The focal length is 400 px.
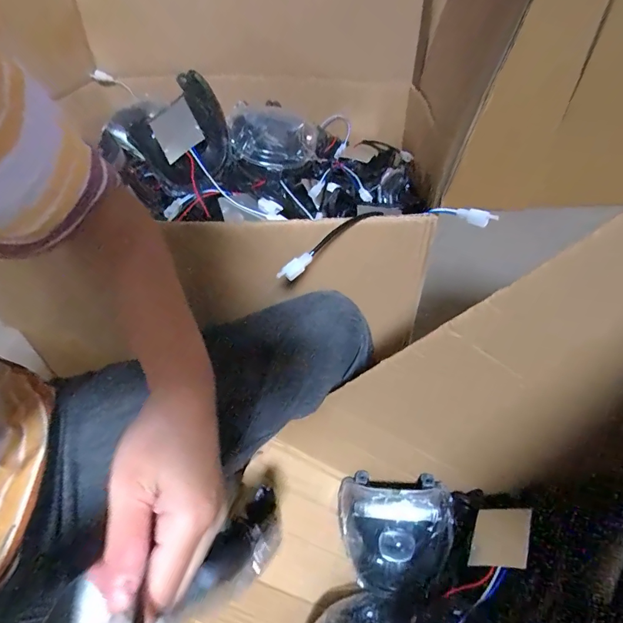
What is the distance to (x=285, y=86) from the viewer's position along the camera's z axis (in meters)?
1.23

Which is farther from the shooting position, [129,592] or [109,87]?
[109,87]

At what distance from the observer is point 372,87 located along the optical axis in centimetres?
86.7

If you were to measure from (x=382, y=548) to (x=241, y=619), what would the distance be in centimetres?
17.2

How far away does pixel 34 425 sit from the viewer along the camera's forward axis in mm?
320

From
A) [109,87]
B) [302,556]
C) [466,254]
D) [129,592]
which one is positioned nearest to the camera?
[129,592]

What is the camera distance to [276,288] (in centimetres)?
44.7

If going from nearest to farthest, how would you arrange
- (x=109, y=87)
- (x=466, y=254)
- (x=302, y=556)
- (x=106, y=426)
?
(x=106, y=426) < (x=466, y=254) < (x=302, y=556) < (x=109, y=87)

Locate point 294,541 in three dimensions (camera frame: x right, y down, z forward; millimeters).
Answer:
(-20, 276, 476)

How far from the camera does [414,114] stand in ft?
2.48

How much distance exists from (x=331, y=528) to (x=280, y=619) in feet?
0.36

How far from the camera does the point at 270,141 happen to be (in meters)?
0.54

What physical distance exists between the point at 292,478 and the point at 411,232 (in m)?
0.32

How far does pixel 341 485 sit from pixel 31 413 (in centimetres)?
34.3

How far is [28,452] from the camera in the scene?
30.5 centimetres

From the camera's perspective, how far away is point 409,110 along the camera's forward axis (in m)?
0.77

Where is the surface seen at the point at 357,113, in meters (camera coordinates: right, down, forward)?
(0.114, -0.492, 0.982)

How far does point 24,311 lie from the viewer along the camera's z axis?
0.57 m

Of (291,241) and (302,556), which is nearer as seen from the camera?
(291,241)

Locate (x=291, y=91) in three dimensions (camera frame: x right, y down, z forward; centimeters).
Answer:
(-6.0, -65.3, 117.9)

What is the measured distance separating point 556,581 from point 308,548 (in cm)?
26.0

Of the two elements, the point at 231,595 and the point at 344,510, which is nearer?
the point at 231,595
